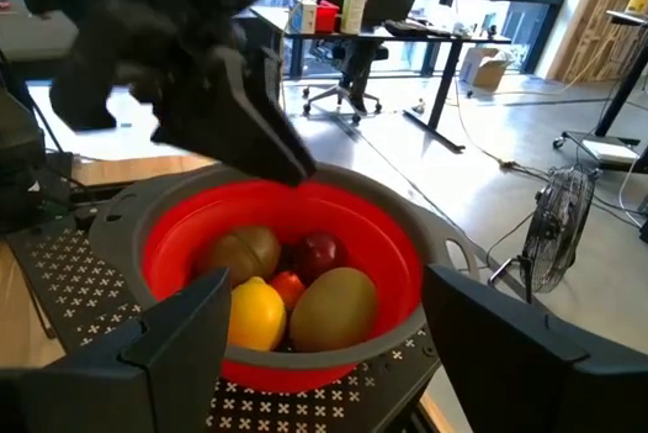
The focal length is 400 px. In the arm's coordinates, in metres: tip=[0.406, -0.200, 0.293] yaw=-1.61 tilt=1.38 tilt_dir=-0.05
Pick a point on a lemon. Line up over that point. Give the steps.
Lemon: pixel (253, 312)
Going straight down, the gripper lands: below the picture
Gap right in the picture ≈ -0.029 m
Gap up in the picture ≈ 0.095 m
Picture right, in the arm's axes = (cos(yaw), sin(yaw)) = (cos(-1.61), sin(-1.61)) = (-0.039, -0.999)
Picture up, in the arm's axes = (-sin(yaw), cos(yaw)) = (0.999, -0.039)
Move = gap right × picture right + gap up × picture up = -0.029 × (-0.039, -0.999) + 0.095 × (0.999, -0.039) = (0.096, 0.025) m
Target = tip + move = (0.406, -0.200) + (0.096, 0.025) = (0.502, -0.175) m
Distance to move = √(0.096² + 0.025²) = 0.099 m
Lined up to begin with (within 0.02 m)? 0.099 ≥ 0.02, so no
